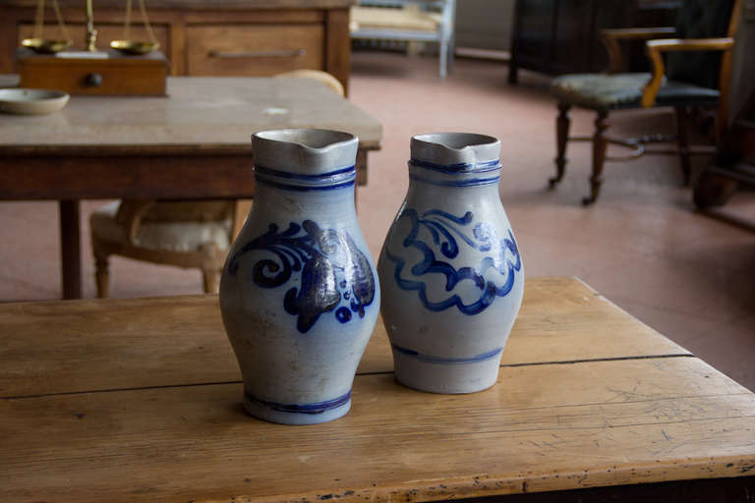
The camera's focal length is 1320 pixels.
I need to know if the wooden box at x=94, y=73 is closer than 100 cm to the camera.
no

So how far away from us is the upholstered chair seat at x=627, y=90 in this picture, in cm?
Roughly 361.4 cm from the viewpoint.

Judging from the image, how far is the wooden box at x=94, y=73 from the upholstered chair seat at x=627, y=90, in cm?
About 182.3 cm, straight-line.

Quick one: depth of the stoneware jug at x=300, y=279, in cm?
Looks like 137.0 cm.

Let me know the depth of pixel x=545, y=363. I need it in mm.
1555 mm or so.

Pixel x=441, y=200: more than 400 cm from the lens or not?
no

